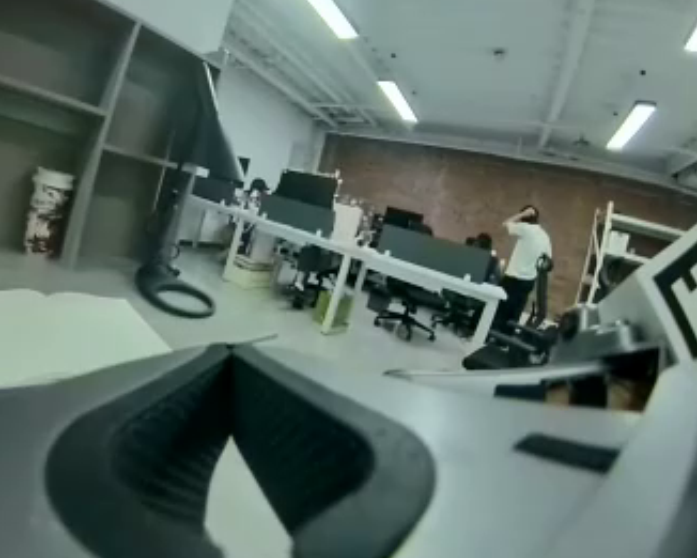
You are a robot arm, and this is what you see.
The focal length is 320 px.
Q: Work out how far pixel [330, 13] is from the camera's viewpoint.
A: 186.8 centimeters
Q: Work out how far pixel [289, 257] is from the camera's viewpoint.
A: 357.2 centimeters
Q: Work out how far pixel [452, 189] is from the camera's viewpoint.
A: 501.9 centimeters
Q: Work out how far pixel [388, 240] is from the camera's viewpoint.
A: 256.9 centimeters
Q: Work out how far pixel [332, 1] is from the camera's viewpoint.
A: 171.8 centimeters
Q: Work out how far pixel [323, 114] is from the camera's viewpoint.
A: 479.3 centimeters
